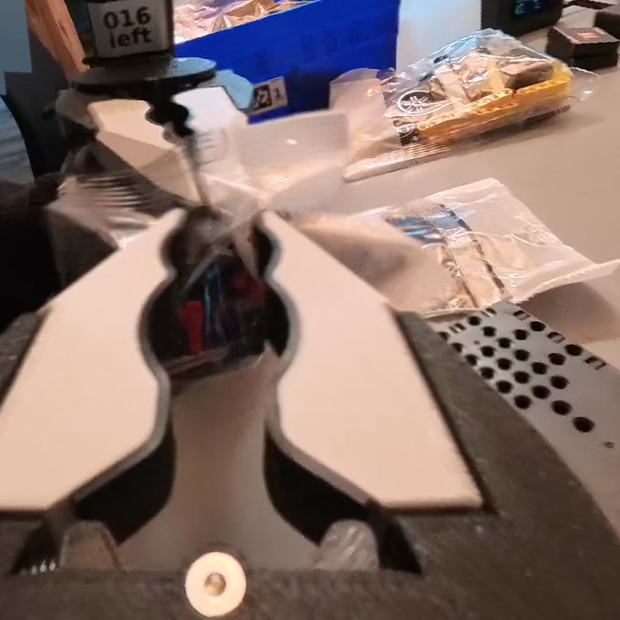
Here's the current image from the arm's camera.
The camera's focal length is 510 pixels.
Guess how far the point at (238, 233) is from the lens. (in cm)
13.9 centimetres

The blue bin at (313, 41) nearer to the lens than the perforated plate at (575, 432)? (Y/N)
N

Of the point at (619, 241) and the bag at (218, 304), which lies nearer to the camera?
the bag at (218, 304)

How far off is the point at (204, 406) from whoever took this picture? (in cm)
24.4 centimetres

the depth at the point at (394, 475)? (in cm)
7.2 centimetres

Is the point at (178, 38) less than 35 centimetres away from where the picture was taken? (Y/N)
N

